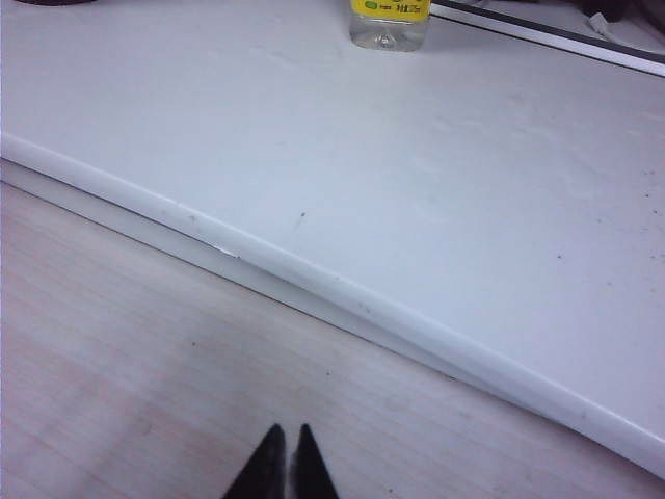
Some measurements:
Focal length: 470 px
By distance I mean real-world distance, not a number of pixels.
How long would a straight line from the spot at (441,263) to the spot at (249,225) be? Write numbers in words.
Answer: eight centimetres
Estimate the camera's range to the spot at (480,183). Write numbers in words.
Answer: twenty-three centimetres
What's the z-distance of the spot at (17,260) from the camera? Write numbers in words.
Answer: twenty-one centimetres
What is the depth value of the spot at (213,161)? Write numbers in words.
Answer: twenty-three centimetres
